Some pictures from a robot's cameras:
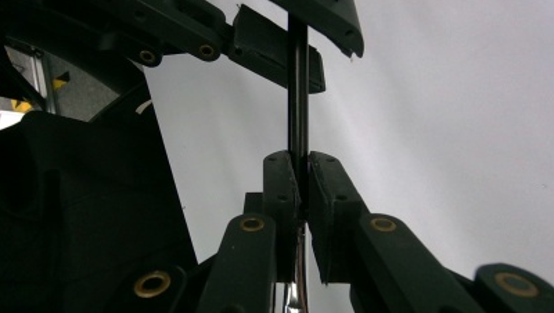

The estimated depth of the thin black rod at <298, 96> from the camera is 3 inches.
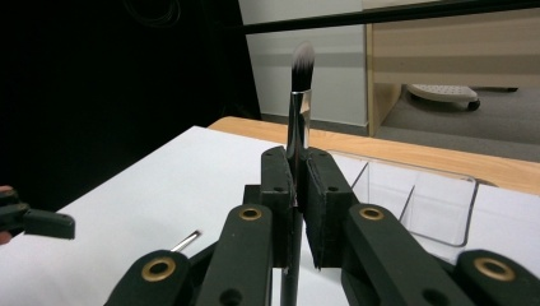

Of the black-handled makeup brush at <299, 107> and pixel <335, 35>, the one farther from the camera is pixel <335, 35>.
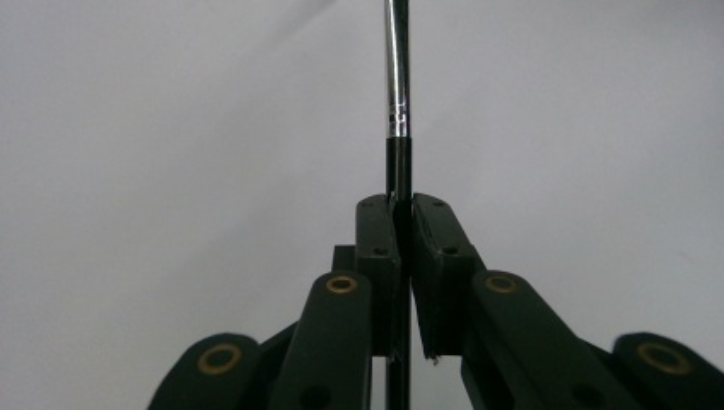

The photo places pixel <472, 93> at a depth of 8 inches.
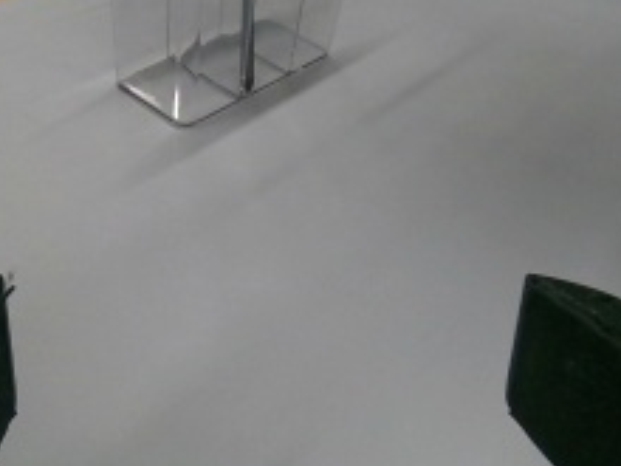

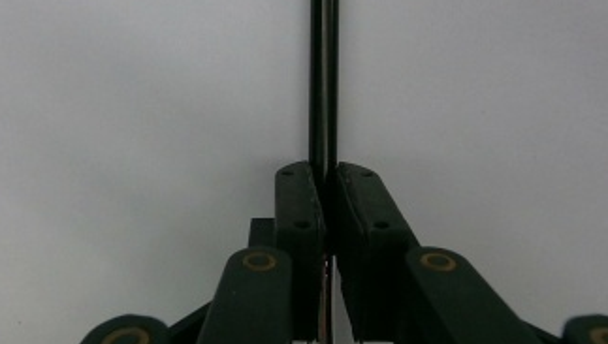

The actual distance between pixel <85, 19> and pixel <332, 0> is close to 3 inches.
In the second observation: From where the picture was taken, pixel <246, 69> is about 60 inches away.
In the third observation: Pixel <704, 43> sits 8 inches from the camera.
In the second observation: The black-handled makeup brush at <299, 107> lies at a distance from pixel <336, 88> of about 59 inches.
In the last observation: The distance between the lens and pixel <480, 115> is 4 inches.
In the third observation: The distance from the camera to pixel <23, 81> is 8 inches.
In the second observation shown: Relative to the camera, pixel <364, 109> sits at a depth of 58 inches.
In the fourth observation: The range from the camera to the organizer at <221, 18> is 11 inches.
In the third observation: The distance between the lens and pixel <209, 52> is 8 inches.
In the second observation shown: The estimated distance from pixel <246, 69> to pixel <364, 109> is 27 inches.
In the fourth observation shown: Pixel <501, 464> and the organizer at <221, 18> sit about 9 inches from each other.
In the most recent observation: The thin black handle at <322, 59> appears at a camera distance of 4 inches.
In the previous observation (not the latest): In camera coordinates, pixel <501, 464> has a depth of 8 inches.
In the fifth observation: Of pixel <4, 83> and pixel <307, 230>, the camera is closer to pixel <307, 230>.
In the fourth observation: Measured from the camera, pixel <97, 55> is 14 inches away.
